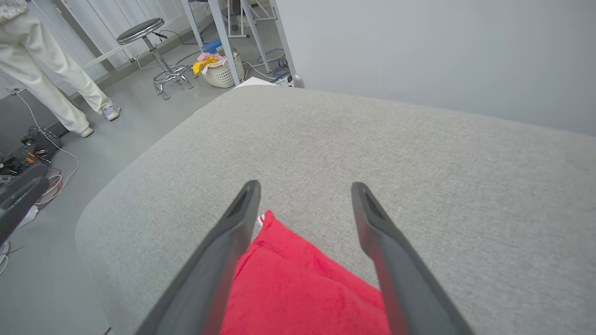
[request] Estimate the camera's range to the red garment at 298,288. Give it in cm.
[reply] 19.5 centimeters
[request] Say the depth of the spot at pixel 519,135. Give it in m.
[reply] 0.280 meters
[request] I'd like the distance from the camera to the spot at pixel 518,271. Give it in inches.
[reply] 7.1 inches
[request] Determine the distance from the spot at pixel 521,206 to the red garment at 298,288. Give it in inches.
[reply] 8.9 inches
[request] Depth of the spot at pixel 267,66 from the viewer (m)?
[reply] 1.530 meters
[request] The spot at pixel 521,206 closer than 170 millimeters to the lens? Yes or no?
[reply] no
